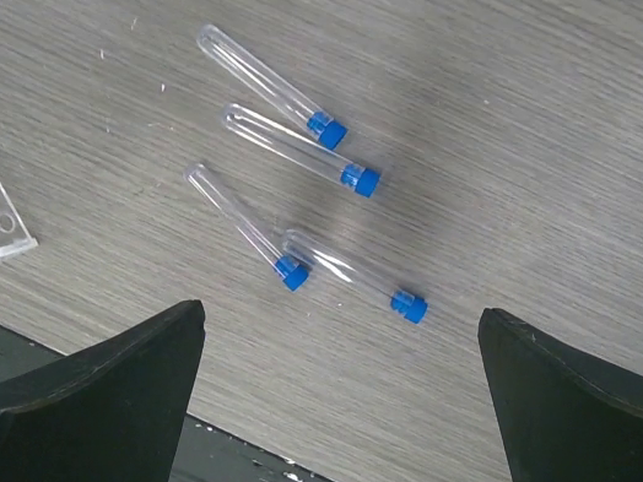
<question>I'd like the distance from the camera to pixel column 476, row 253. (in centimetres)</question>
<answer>24.2</answer>
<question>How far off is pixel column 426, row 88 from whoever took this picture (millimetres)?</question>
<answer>229</answer>
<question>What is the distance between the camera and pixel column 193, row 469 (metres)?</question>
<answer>0.302</answer>
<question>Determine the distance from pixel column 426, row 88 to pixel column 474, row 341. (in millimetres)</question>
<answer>133</answer>
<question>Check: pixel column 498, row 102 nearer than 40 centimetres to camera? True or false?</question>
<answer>True.</answer>
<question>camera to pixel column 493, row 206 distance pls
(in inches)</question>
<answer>9.3</answer>
